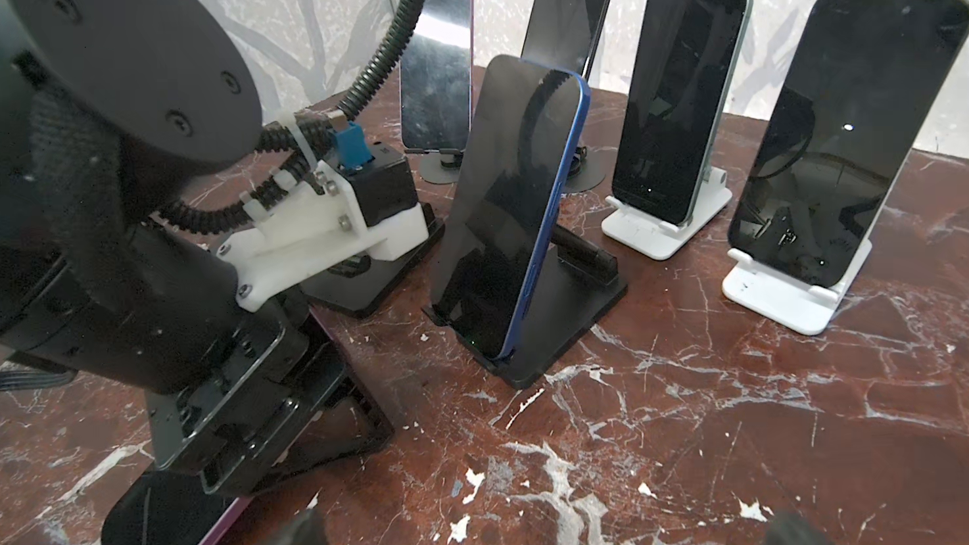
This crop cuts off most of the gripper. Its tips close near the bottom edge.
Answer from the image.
Operator: Would the gripper still be short of the purple-edged phone at (157, 534) after advancing 1.2 inches in the direction it points? True or false?
Robot: True
Operator: How far must the end effector travel sideways and vertically to aim directly at the purple-edged phone at (157, 534)?
Robot: Left 7.5 inches / down 4.5 inches
